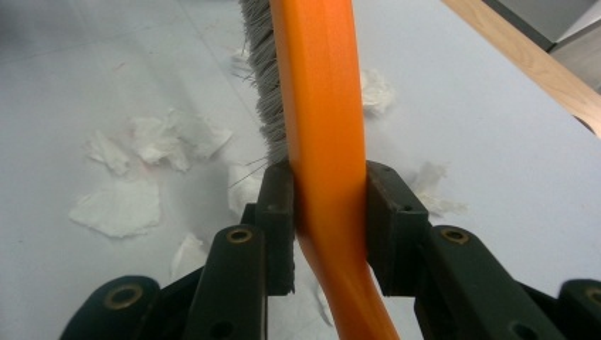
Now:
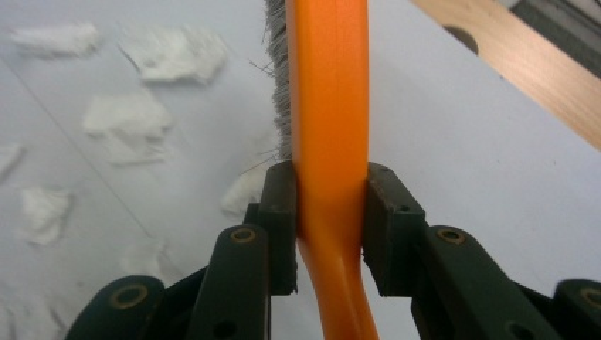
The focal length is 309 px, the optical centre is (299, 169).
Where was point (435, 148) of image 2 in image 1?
[570, 211]
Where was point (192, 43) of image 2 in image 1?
[371, 83]
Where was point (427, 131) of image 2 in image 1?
[561, 195]
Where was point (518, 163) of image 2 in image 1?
out of view
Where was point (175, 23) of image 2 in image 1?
hidden
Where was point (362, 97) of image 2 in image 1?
moved
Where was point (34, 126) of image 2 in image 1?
[238, 121]
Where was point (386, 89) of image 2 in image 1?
[522, 153]
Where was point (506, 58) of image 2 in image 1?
out of view
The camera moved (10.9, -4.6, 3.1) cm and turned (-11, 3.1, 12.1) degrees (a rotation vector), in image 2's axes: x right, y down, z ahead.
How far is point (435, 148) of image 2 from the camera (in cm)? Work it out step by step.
In image 1: (570, 211)
Lens distortion: small
Corrected for the turn = (570, 211) rotated by (11, -3.1, -12.1) degrees = (541, 97)
Parallax in x = 541 - 435 = 106 px
Pixels from centre = 541 - 299 = 242 px
Depth = (focal length * move right - pixels from centre * move ahead) / parallax = (309 * 10.9 - 242 * 3.1) / 106 = (3368.1 - 750.2) / 106 = 2617.9 / 106 = 24.7 cm
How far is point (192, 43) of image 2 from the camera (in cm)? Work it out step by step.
In image 1: (371, 83)
Lens distortion: small
Corrected for the turn = (371, 83) rotated by (11, -3.1, -12.1) degrees = (331, 3)
Parallax in x = 331 - 192 = 139 px
Pixels from centre = 331 - 299 = 32 px
Depth = (focal length * move right - pixels from centre * move ahead) / parallax = (309 * 10.9 - 32 * 3.1) / 139 = (3368.1 - 99.2) / 139 = 3268.9 / 139 = 23.5 cm
